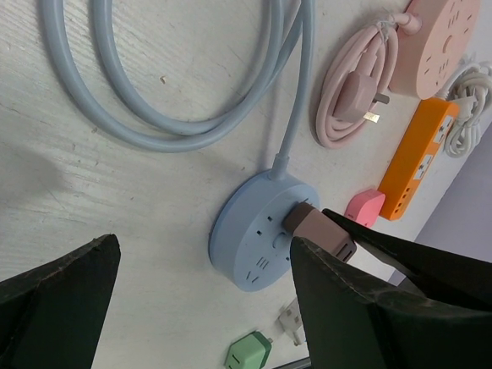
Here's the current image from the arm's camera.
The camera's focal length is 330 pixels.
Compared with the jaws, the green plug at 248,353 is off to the right.
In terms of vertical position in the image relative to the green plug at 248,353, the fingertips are further up.
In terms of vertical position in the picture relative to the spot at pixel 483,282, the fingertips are further up.
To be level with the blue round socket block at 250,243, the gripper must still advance 5.1 cm.
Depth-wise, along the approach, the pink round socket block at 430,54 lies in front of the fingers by 20.6 cm.
